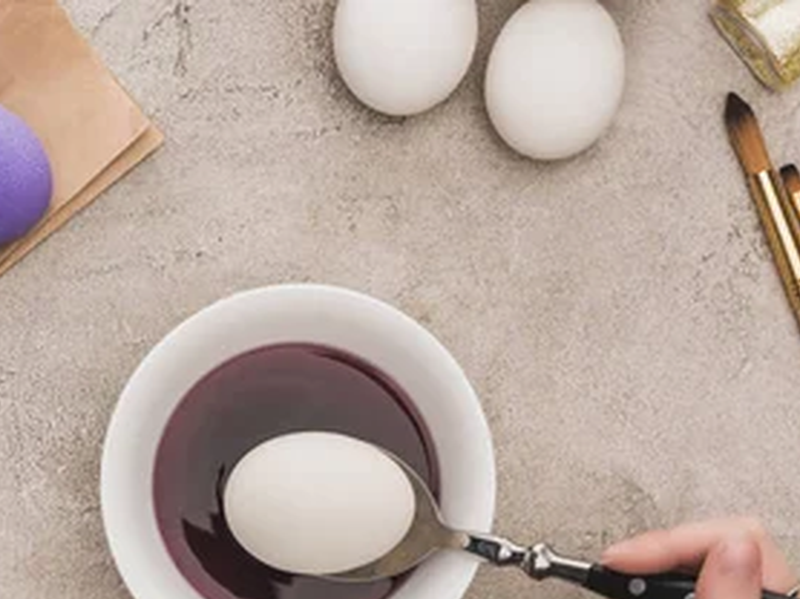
What is the distance between the camera and the spot at (225,191), in millimetres? A rough figure will do. Don't use digits. seven hundred eighty-two millimetres
What's the depth to the white egg near (317,502), in millimetres? A rough figure will do. Don't use digits. six hundred ninety-one millimetres
Could you work out the distance between the metal spoon near (597,580) and the spot at (188,358), in millimetres? A rough figure will do. Don't use digits. one hundred forty-three millimetres
How far back from the lens is the spot at (484,174), in millimetres? A rough figure will do. Don't use digits. seven hundred eighty-three millimetres
What's the distance from my viewpoint to the white ceramic bowl near (228,344), in millimetres? A rough figure will do. Don't use digits. seven hundred thirty-four millimetres
Tell me the distance between the white egg near (317,502) and the white ceramic bowl near (228,344). Give it in millimetres. A rough figure will do. Don't use digits. seventy-two millimetres
